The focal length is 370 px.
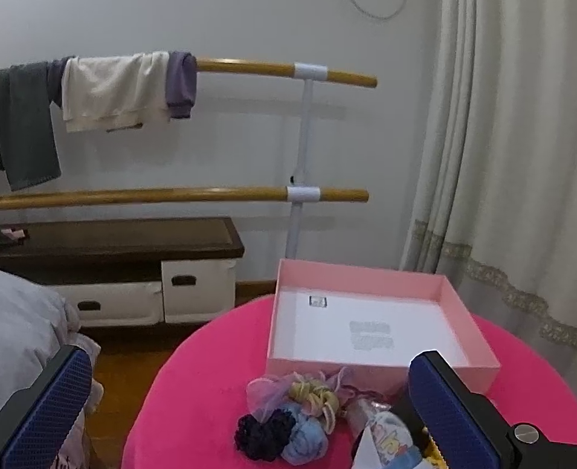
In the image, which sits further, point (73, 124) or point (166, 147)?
point (166, 147)

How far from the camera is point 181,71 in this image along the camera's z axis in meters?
1.292

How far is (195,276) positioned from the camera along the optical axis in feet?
5.633

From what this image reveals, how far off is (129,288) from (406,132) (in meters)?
1.764

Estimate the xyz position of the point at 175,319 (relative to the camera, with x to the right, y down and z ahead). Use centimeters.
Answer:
(-54.4, 41.5, 174.7)

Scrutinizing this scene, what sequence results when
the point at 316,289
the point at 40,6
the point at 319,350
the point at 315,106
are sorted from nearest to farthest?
the point at 319,350
the point at 316,289
the point at 40,6
the point at 315,106

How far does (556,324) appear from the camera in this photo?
112.5cm

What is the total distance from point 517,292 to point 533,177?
462mm

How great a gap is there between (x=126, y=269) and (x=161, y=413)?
1.385 meters

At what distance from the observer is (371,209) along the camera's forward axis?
2.310 metres

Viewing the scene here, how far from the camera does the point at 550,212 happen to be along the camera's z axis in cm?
119.7

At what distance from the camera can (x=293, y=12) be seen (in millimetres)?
1677

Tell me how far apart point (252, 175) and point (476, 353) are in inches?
64.83

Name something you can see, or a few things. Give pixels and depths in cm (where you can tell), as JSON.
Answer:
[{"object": "pink box", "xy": [478, 368]}, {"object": "low cabinet", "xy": [128, 269], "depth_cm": 161.2}]

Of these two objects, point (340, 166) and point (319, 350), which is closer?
point (319, 350)

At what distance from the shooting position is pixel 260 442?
323 millimetres

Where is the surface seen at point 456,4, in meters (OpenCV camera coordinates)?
(0.874, -1.134, 1.495)

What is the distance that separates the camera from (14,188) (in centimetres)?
130.5
